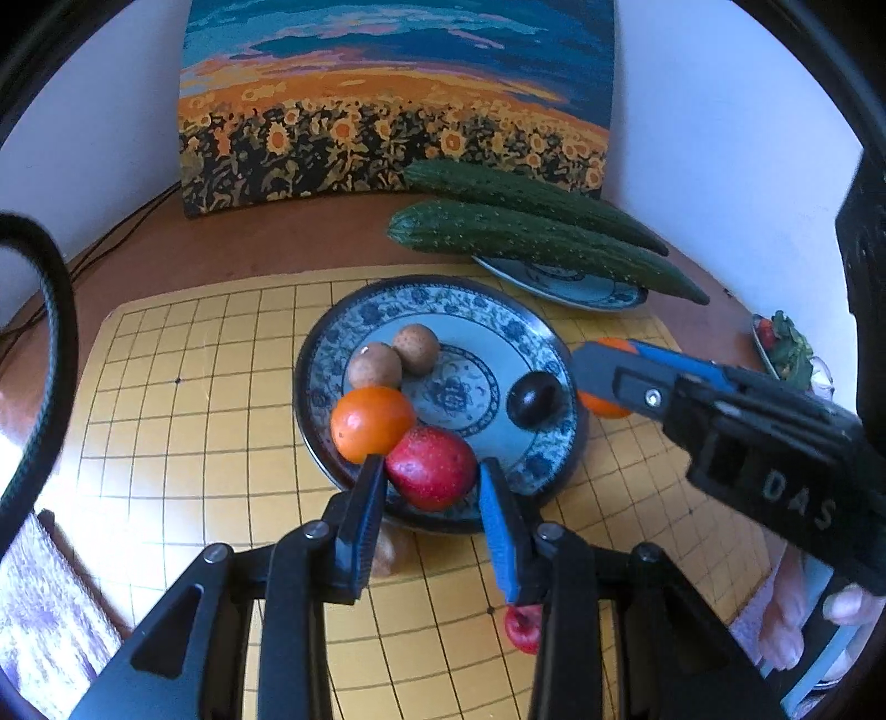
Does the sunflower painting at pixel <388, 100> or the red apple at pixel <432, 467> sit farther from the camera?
The sunflower painting.
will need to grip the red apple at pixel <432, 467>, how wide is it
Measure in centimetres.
~3.0 cm.
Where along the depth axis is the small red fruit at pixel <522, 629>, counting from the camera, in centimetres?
~9.7 cm.
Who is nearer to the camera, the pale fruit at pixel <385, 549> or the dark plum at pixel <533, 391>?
The pale fruit.
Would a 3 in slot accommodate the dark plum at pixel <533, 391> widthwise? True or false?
True.
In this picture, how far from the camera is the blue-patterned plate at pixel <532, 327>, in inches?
~7.8 in.
